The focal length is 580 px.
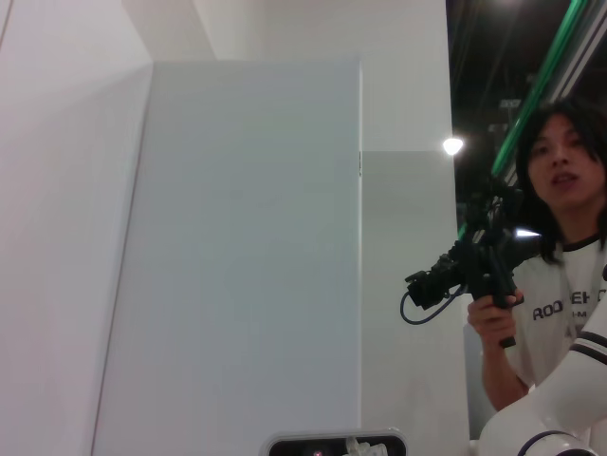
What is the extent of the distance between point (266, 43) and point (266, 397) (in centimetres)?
197.8

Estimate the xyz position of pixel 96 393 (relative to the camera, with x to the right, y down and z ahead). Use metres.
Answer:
(-0.296, 0.240, 0.857)

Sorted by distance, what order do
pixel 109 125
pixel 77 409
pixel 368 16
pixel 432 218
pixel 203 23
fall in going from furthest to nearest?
1. pixel 368 16
2. pixel 432 218
3. pixel 203 23
4. pixel 109 125
5. pixel 77 409

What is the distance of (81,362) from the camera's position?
0.818 meters

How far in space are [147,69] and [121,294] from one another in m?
0.429

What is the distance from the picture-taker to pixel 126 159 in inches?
38.72

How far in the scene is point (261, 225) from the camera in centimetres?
95.7

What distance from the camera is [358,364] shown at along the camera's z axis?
0.861 m

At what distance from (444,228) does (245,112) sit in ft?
4.141

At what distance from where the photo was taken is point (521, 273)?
3.995 feet

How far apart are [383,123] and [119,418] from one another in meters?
1.736

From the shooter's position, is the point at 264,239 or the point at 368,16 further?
the point at 368,16

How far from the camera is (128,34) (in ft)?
3.322

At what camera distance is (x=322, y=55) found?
2.479 m

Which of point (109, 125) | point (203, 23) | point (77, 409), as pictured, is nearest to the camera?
point (77, 409)

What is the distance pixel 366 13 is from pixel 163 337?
2034mm

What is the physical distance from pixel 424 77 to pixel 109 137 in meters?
1.713

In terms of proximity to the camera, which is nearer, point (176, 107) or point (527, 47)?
point (176, 107)

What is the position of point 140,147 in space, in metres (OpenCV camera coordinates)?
(-0.279, -0.148, 1.034)

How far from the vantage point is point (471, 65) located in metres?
4.285

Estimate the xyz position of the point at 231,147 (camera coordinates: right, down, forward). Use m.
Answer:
(-0.116, -0.147, 1.021)

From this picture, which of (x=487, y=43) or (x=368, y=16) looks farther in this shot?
(x=487, y=43)

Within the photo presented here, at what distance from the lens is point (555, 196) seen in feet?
3.581
